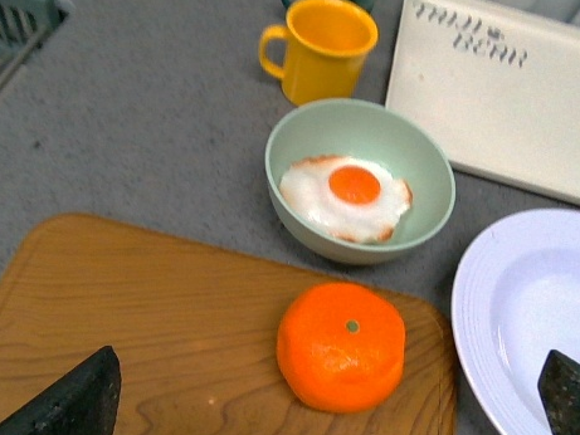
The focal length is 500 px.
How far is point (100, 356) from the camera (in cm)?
9.3
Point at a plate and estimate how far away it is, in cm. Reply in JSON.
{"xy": [569, 282], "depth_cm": 38.0}
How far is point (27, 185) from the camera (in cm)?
36.7
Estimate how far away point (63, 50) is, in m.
0.45
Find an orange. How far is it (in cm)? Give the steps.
Position in the image: (342, 335)
Endpoints: (340, 282), (340, 411)
Apparent size = 411 − 282 = 129 px
True size ≈ 7.1 cm
Distance from the camera = focal length × true size ÷ apparent size = 500 × 7.1 ÷ 129 = 27.5 cm
